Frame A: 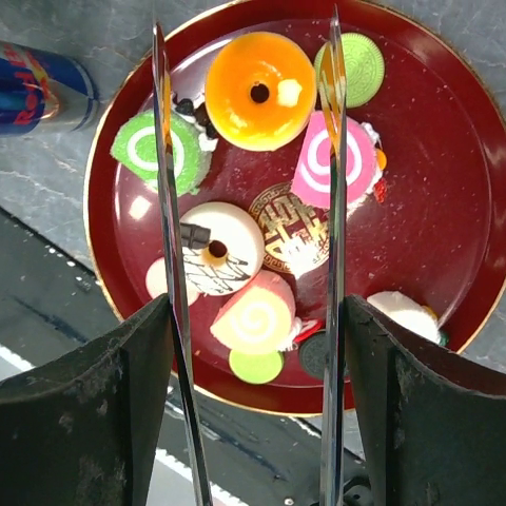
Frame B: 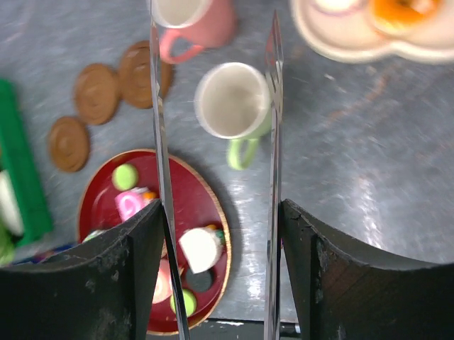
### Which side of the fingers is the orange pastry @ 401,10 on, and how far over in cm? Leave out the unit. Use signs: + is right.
19

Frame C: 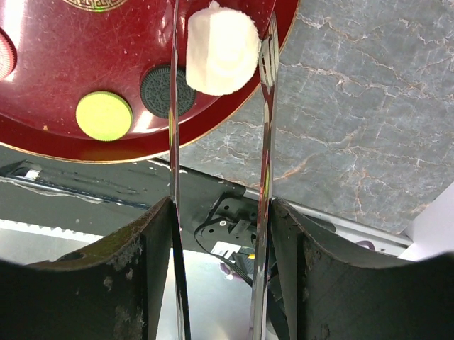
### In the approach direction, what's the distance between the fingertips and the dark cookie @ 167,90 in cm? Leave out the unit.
12

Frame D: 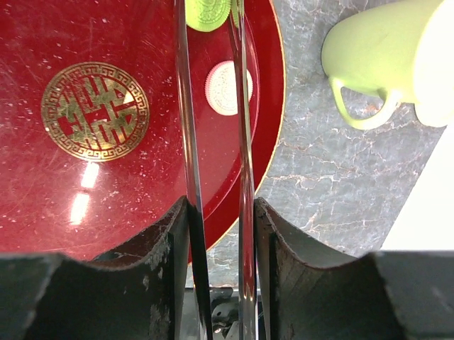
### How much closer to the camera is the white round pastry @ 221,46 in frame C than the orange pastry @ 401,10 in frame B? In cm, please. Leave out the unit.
10

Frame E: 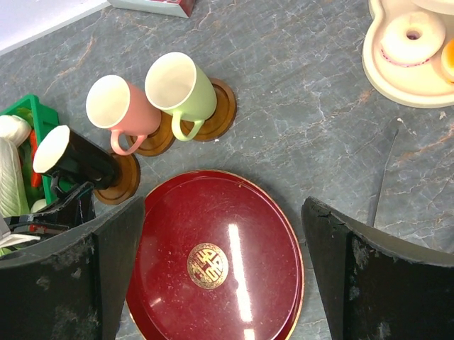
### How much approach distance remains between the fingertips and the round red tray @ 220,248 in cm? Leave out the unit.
10

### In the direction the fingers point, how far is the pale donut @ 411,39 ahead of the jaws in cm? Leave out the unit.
27

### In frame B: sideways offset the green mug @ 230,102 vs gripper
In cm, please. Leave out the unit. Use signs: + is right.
1

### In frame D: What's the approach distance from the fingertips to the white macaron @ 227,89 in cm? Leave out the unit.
12

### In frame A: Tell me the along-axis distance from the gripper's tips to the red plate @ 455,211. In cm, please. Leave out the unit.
13

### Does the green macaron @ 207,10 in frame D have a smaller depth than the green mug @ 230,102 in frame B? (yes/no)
Yes

